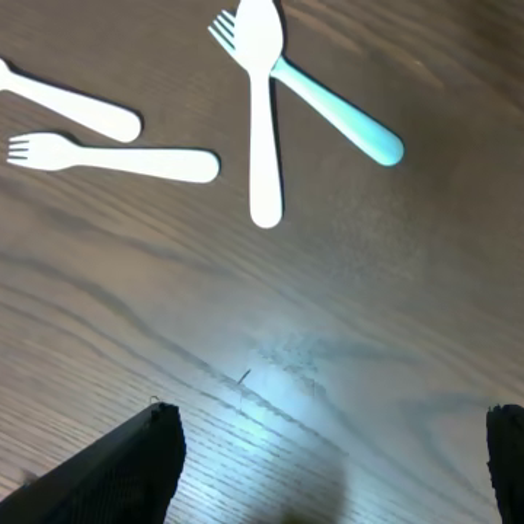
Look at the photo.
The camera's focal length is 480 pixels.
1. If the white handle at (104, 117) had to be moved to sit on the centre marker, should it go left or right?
right
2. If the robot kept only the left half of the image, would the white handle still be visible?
yes
